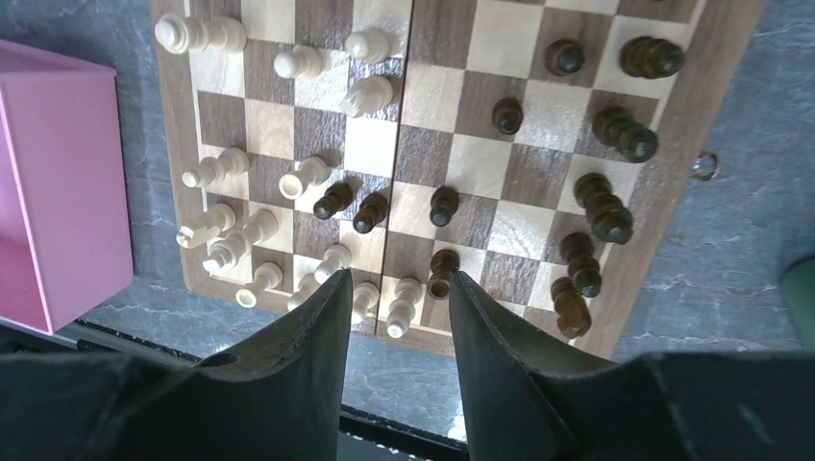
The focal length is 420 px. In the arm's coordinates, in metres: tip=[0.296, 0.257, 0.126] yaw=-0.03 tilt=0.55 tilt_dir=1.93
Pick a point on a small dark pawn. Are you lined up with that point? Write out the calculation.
Small dark pawn: pixel (445, 196)
Spot straight below the gripper: (428, 222)
Error right in the image ≈ 0.006 m
Error up in the image ≈ 0.009 m
Image right, in the arm's axes = (cos(yaw), sin(yaw)) = (cos(-0.03), sin(-0.03)) = (1.000, -0.030)
Image up, in the arm's axes = (-sin(yaw), cos(yaw)) = (0.030, 1.000)
Move = error right × image right + error up × image up = 0.006 × (1.000, -0.030) + 0.009 × (0.030, 1.000) = (0.006, 0.009) m
Target = tip + move = (0.296, 0.257) + (0.006, 0.009) = (0.302, 0.266) m
Distance to move = √(0.006² + 0.009²) = 0.011 m
Lined up (within 0.02 m)? 0.011 < 0.02, so yes
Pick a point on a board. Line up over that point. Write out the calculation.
Board: pixel (429, 144)
Spot straight below the gripper: (428, 222)
Error right in the image ≈ -0.005 m
Error up in the image ≈ 0.034 m
Image right, in the arm's axes = (cos(yaw), sin(yaw)) = (cos(-0.03), sin(-0.03)) = (1.000, -0.030)
Image up, in the arm's axes = (-sin(yaw), cos(yaw)) = (0.030, 1.000)
Move = error right × image right + error up × image up = -0.005 × (1.000, -0.030) + 0.034 × (0.030, 1.000) = (-0.004, 0.034) m
Target = tip + move = (0.296, 0.257) + (-0.004, 0.034) = (0.292, 0.291) m
Distance to move = √((-0.004)² + 0.034²) = 0.034 m
Already lined up (within 0.02 m)? 0.034 ≥ 0.02, so no
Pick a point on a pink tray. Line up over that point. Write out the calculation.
Pink tray: pixel (66, 259)
Spot straight below the gripper: (428, 222)
Error right in the image ≈ -0.238 m
Error up in the image ≈ -0.043 m
Image right, in the arm's axes = (cos(yaw), sin(yaw)) = (cos(-0.03), sin(-0.03)) = (1.000, -0.030)
Image up, in the arm's axes = (-sin(yaw), cos(yaw)) = (0.030, 1.000)
Move = error right × image right + error up × image up = -0.238 × (1.000, -0.030) + (-0.043) × (0.030, 1.000) = (-0.239, -0.036) m
Target = tip + move = (0.296, 0.257) + (-0.239, -0.036) = (0.057, 0.221) m
Distance to move = √((-0.239)² + (-0.036)²) = 0.242 m
Already lined up (within 0.02 m)? 0.242 ≥ 0.02, so no
